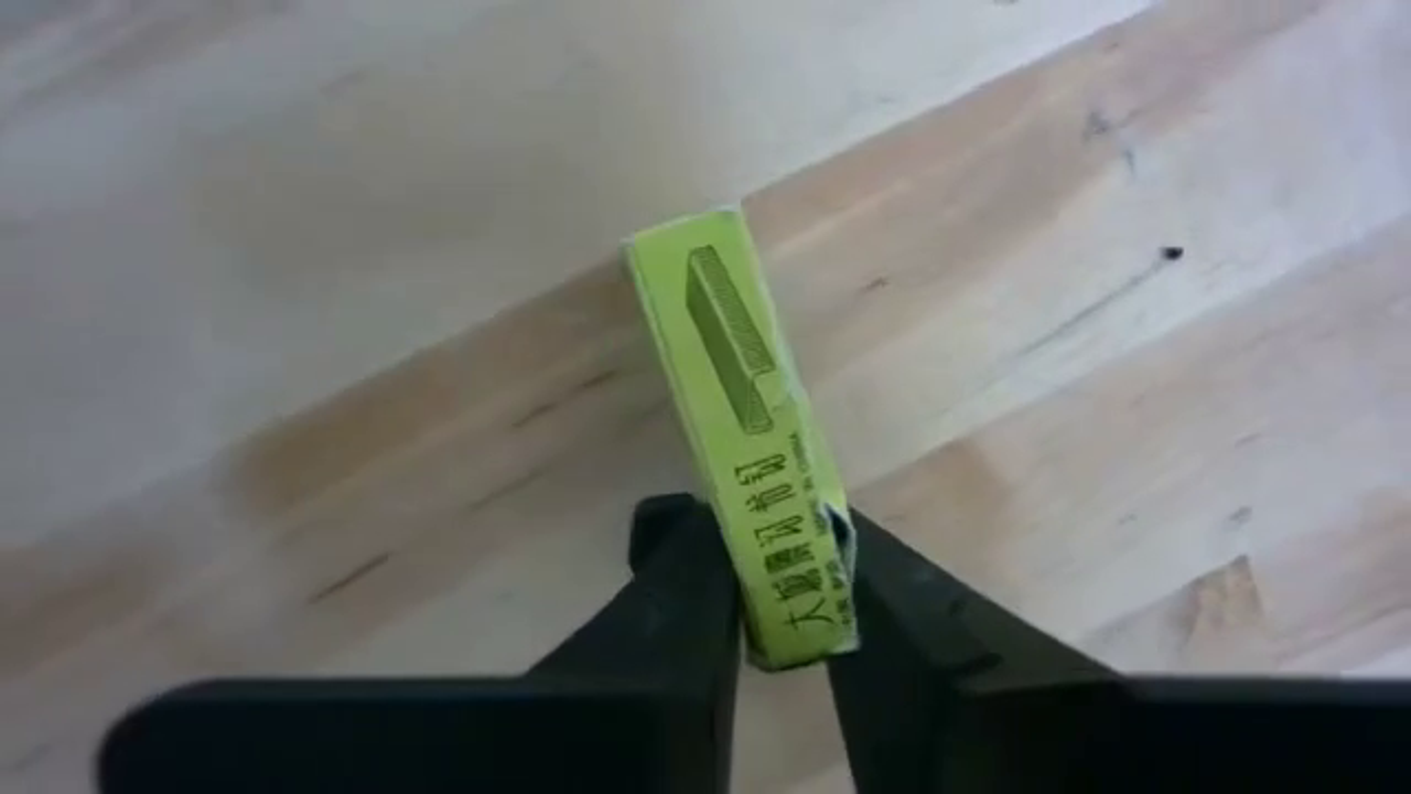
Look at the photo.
Quick check: width of the yellow-green staple box in m? Tell me briefly.

0.014 m wide.

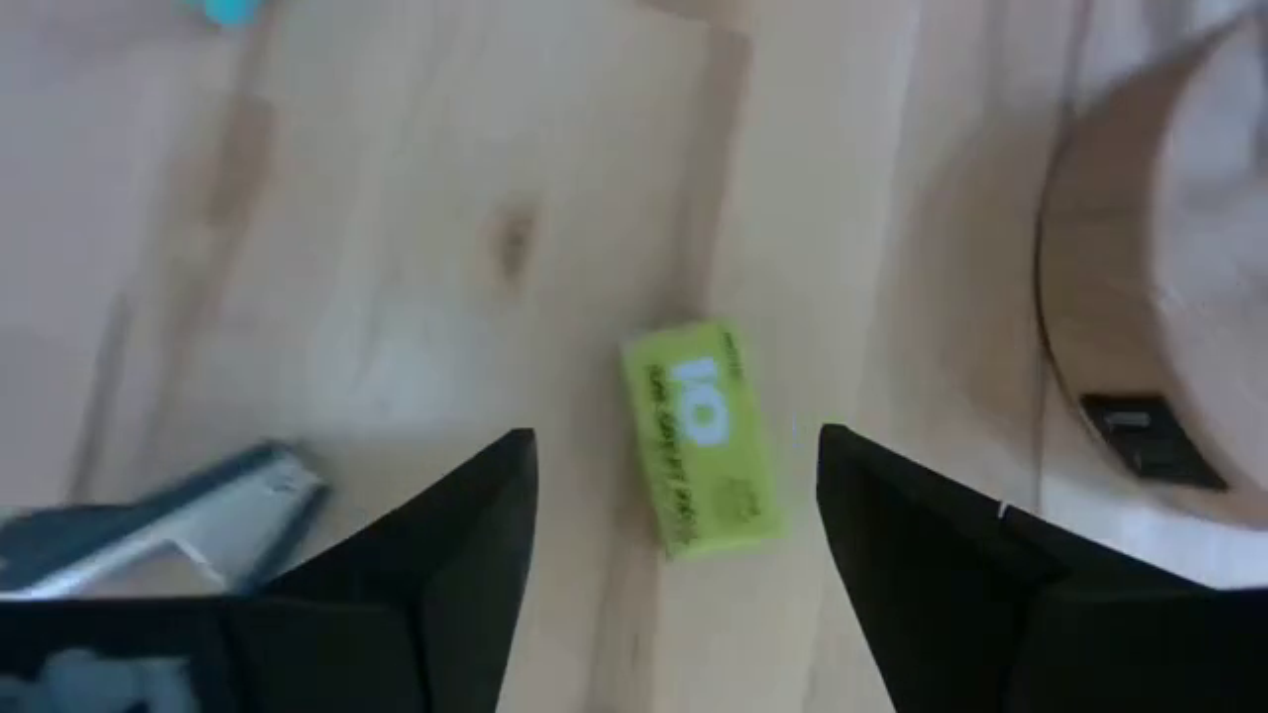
Quick check: width of the green box in m? Tell me briefly.

0.028 m wide.

